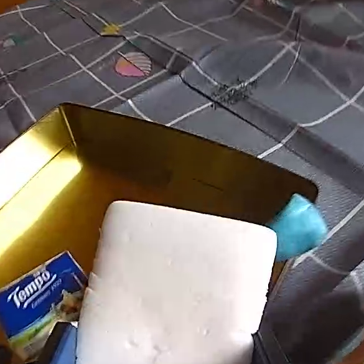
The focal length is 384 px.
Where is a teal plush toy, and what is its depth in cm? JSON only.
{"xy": [297, 223], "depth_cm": 21.0}
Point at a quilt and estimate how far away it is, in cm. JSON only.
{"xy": [287, 74], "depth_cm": 42.4}
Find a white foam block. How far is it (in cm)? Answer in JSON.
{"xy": [169, 348], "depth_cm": 10.8}
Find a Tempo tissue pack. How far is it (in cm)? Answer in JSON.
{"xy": [33, 299], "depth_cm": 26.1}
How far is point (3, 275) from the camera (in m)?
0.323
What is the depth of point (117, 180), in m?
0.374
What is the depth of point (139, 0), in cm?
66.6
